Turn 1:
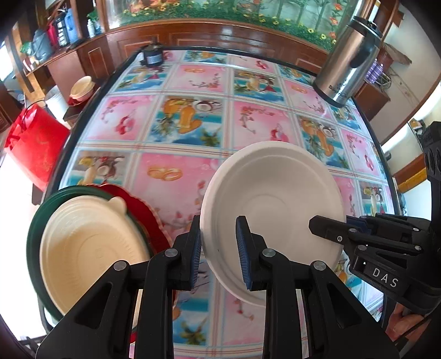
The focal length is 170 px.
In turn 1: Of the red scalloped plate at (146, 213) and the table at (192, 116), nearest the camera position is the red scalloped plate.
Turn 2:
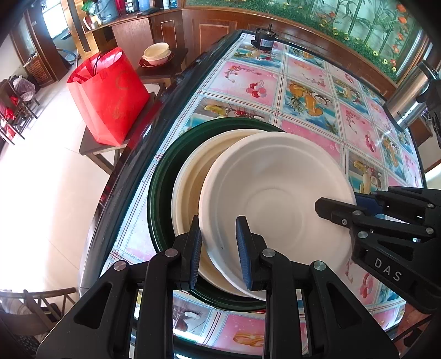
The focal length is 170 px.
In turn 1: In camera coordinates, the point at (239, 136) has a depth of 0.278 m.
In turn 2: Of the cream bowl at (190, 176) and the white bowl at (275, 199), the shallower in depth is the cream bowl.
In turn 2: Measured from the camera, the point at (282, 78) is 0.308 m away.
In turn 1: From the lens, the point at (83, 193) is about 0.140 m away.
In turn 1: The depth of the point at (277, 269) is 0.064 m.
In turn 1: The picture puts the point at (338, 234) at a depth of 0.106 m.
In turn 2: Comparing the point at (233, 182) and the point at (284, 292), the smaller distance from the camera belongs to the point at (284, 292).
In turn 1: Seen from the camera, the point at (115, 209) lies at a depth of 0.141 m.
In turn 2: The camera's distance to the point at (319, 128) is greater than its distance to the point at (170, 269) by 0.188 m.
